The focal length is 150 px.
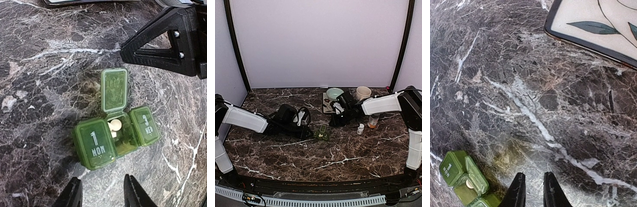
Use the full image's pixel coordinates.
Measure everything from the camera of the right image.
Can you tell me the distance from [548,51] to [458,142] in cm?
14.3

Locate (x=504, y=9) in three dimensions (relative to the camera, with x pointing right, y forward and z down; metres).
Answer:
(-0.034, 0.146, -0.109)

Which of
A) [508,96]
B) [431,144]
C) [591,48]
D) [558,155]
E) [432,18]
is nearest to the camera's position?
[591,48]

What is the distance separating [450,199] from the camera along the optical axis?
166 millimetres

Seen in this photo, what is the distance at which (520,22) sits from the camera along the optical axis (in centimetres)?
13.6

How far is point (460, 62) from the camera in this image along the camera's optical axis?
0.545 feet

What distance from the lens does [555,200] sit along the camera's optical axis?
61 millimetres

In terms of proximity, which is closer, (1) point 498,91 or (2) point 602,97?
(2) point 602,97

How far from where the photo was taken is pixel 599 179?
0.098 meters

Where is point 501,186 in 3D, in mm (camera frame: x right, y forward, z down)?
(-33, 132, 85)

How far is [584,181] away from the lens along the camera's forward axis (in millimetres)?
102

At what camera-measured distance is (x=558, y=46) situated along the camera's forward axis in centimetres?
11.9

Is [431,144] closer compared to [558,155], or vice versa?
[558,155]

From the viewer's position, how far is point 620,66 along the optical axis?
0.098 meters

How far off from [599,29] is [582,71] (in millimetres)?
36

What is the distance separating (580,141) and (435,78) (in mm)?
213

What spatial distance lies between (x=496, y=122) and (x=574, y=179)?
0.286 ft
